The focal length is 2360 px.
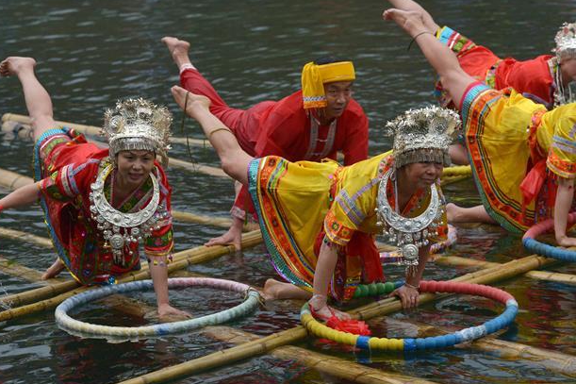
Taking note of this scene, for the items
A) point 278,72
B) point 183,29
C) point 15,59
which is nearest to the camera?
point 15,59

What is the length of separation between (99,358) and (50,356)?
36cm

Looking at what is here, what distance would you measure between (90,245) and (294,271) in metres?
1.70

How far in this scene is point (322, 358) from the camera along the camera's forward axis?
46.4 feet

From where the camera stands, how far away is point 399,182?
48.6 ft

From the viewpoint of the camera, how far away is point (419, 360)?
559 inches

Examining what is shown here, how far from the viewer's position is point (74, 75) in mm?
32858

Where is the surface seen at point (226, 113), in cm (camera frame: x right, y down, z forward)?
(-53, -68, 2043)

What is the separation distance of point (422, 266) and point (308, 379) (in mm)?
2064

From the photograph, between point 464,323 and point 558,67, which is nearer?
point 464,323

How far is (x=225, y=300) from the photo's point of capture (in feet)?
54.9

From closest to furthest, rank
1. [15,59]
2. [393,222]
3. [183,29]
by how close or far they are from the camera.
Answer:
[393,222]
[15,59]
[183,29]

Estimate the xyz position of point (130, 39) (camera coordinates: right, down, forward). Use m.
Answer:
(-2.45, -2.38, 36.79)

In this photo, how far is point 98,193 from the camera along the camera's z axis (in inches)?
620

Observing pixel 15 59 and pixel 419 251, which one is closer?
pixel 419 251

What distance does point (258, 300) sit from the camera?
16.2 metres

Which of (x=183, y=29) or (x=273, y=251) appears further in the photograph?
(x=183, y=29)

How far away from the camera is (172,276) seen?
17.8m

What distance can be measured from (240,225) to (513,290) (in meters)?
3.11

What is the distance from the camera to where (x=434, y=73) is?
99.8 ft

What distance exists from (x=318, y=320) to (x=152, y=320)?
1415mm

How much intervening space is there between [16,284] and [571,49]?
17.1 feet

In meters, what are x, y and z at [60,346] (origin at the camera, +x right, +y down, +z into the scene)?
(-1.46, 0.99, 15.20)
